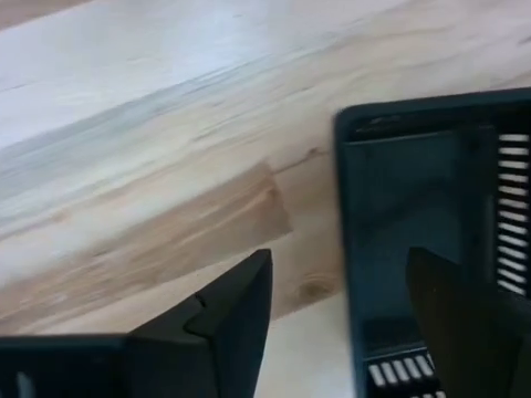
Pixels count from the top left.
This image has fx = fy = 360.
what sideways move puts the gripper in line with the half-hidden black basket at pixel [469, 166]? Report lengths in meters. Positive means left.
-0.08
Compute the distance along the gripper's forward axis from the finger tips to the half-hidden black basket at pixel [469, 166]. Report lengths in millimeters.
97
